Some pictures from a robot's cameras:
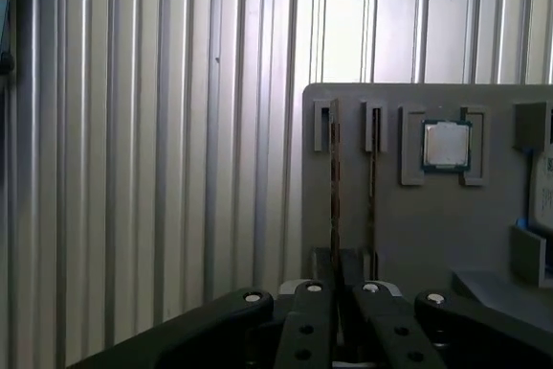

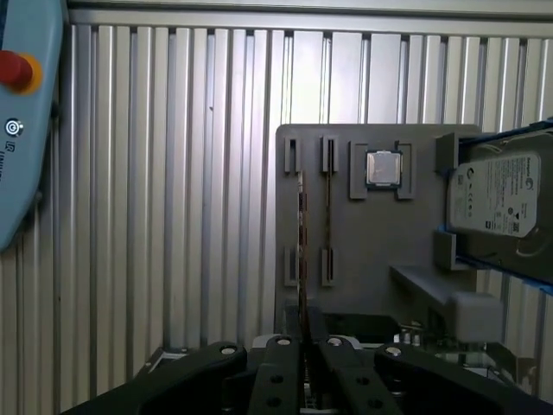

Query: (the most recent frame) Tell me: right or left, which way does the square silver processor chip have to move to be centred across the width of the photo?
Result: Left.
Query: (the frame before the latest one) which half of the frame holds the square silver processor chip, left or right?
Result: Right.
